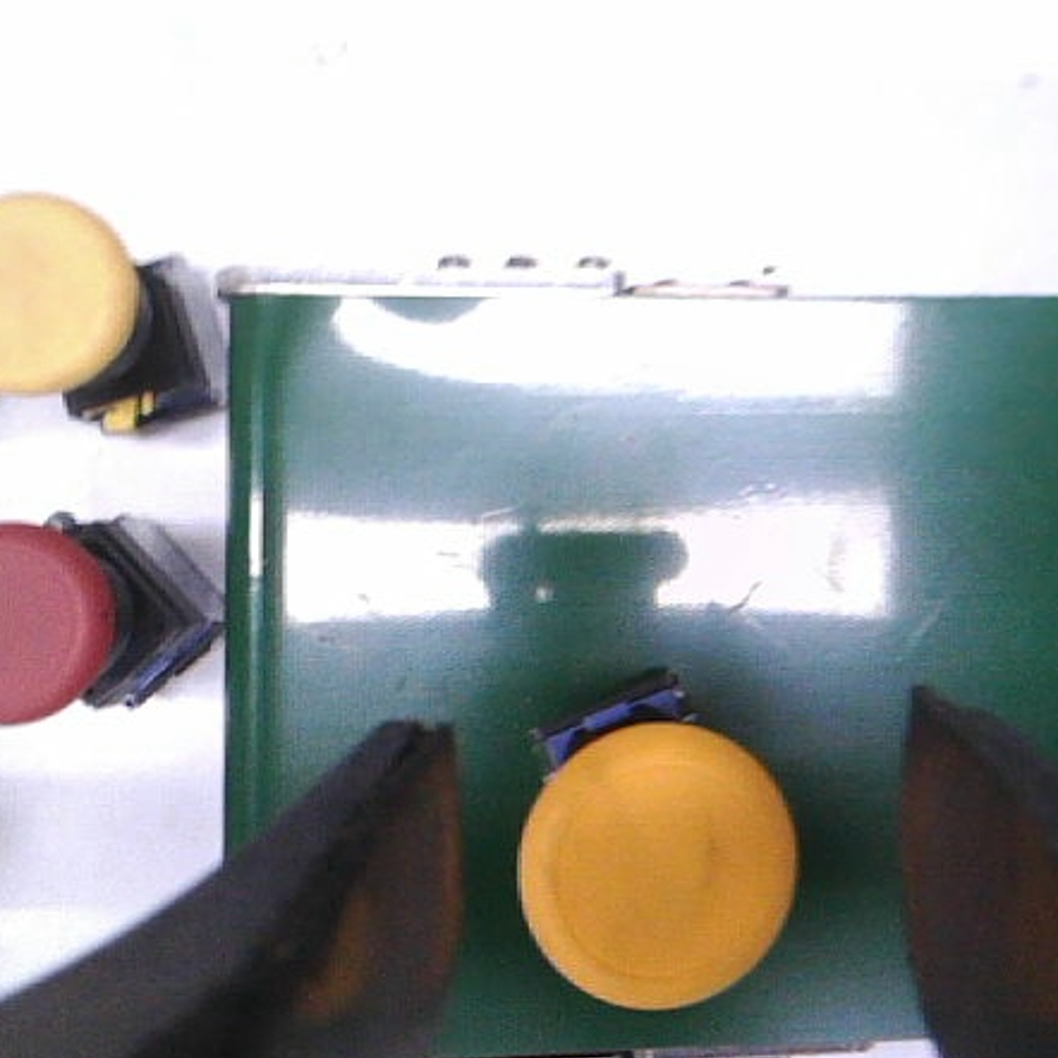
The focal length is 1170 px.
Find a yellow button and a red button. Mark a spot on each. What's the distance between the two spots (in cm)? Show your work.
Yellow button: pixel (659, 850), depth: about 18.2 cm
Red button: pixel (10, 609), depth: about 22.1 cm
Difference in the image plane: about 12.6 cm
Depth difference = 22.1 - 18.2 = 3.9 cm
Distance = sqrt(difference in the image plane^2 + depth difference^2) = sqrt(12.6^2 + 3.9^2) = 13.2 cm
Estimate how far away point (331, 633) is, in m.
0.229
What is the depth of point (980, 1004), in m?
0.102
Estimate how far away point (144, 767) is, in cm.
29.5
